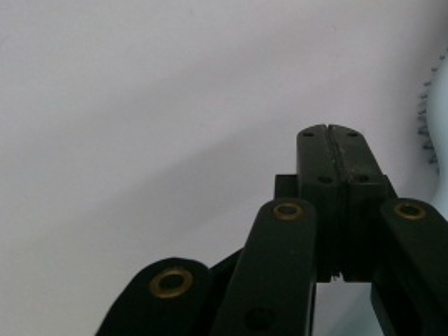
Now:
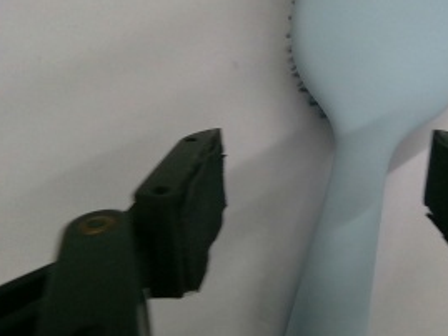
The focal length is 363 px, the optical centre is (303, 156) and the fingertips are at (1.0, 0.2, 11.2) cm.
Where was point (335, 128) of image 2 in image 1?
[443, 176]
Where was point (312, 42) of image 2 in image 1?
out of view
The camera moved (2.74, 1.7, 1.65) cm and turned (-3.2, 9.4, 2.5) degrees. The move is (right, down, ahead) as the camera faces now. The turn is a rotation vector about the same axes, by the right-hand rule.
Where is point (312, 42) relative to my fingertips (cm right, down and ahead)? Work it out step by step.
Same point in image 1: out of view, so can't triangulate
Depth ~ 12.7 cm
Right of the camera = (x - centre x) * depth / focal length = (312 - 303) * 12.7 / 363 = 0.3 cm
Down from the camera = (y - centre y) * depth / focal length = (42 - 156) * 12.7 / 363 = -4.0 cm
Offset = (right, down, depth) - fingertips = (0.3, -4.0, 12.7) - (1.0, 0.2, 11.2) = (-0.7, -4.2, 1.5) cm
If I closed now, would that point be between the fingertips? no
